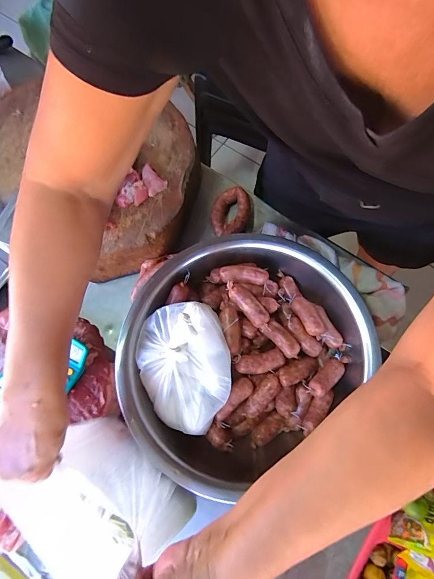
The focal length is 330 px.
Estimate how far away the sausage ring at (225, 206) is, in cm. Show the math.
Endpoints: (232, 186), (231, 233)
Physical size ~ 9.6 cm
Apparent size = sqrt((232 - 231)**2 + (233 - 186)**2) = 47 px
Distance = focal length * physical size / apparent size = 330 * 9.6 / 47 = 67.4 cm
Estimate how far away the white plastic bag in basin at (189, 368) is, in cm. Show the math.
Endpoints: (188, 301), (188, 434)
Physical size ~ 19.8 cm
Apparent size = 434 - 301 = 133 px
Distance = focal length * physical size / apparent size = 330 * 19.8 / 133 = 49.1 cm
